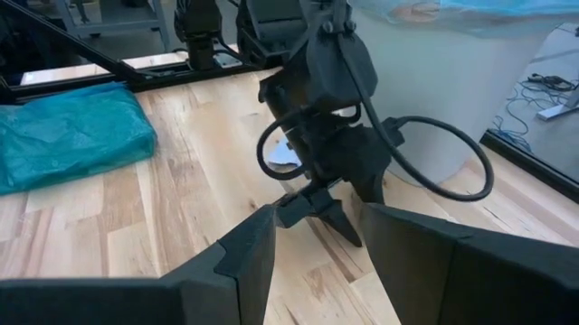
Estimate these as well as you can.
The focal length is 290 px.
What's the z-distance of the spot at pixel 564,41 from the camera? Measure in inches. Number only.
136.8
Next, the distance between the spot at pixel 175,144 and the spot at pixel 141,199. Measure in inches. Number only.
4.7
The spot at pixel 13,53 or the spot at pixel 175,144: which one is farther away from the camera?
spot at pixel 13,53
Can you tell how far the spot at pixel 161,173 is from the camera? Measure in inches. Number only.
16.6
